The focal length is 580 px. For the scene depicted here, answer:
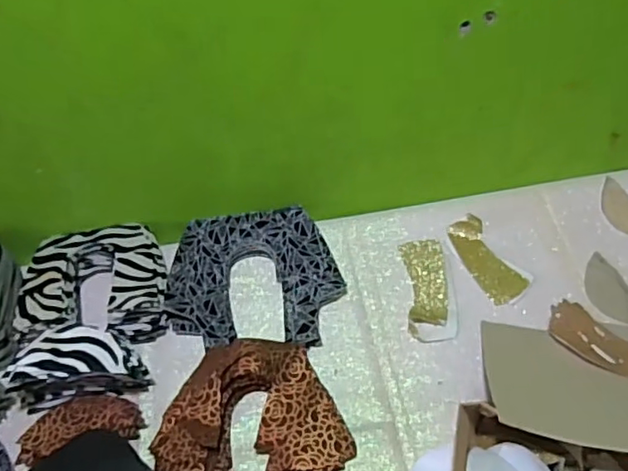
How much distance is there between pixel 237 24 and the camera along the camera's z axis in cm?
54.0

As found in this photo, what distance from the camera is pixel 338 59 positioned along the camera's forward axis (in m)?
0.583

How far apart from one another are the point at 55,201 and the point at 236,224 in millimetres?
208

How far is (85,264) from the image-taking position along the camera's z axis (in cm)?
73.3

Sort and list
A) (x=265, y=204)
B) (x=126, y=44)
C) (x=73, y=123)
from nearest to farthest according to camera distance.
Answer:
(x=126, y=44)
(x=73, y=123)
(x=265, y=204)

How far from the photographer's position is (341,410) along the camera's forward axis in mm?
613

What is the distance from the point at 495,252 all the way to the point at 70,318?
0.509 metres

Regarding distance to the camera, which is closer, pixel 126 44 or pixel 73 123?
pixel 126 44

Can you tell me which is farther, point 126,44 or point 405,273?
point 405,273

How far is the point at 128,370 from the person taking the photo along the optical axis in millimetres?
587

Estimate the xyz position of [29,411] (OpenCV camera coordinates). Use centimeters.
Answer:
(-30.2, 18.8, 63.9)

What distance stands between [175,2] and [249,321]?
361mm

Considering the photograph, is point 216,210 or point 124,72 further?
point 216,210

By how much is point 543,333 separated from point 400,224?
0.226 m

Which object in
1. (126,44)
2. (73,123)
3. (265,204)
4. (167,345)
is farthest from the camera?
(265,204)

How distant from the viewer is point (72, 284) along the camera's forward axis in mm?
691

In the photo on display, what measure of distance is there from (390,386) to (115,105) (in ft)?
1.358

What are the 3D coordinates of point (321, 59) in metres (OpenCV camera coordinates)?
(0.008, -0.175, 0.580)

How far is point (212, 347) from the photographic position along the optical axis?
2.126 ft

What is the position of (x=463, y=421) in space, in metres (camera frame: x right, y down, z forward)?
(0.129, 0.160, 0.497)

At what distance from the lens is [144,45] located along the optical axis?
1.798ft

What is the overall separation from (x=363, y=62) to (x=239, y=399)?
1.243 ft

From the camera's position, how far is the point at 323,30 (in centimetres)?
55.7
